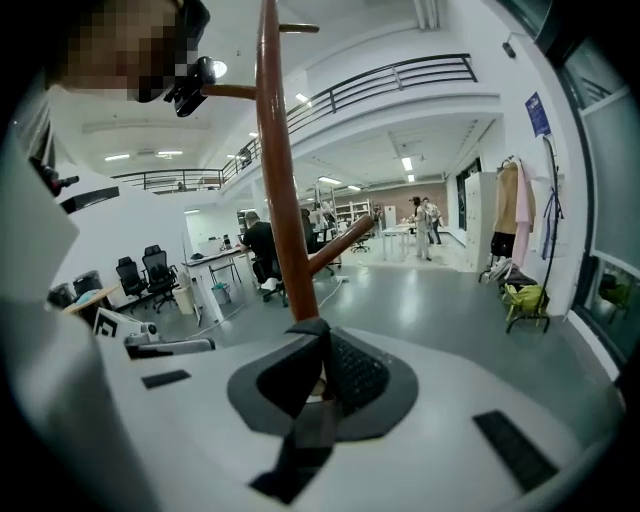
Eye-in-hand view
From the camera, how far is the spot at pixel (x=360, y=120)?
204.9 centimeters
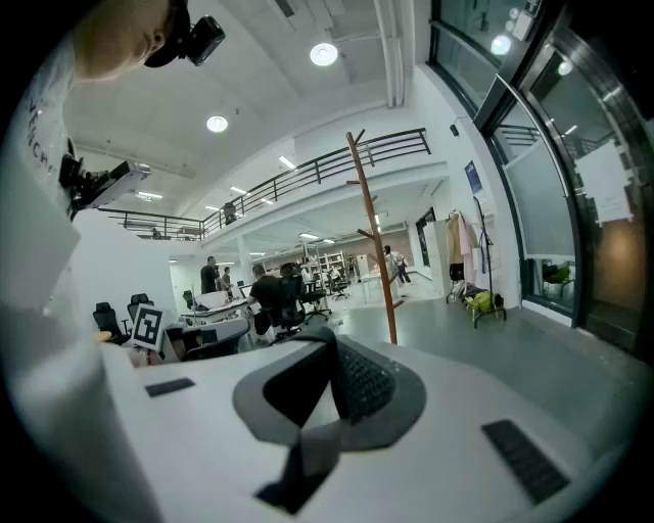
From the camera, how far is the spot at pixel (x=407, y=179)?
280.6 centimeters
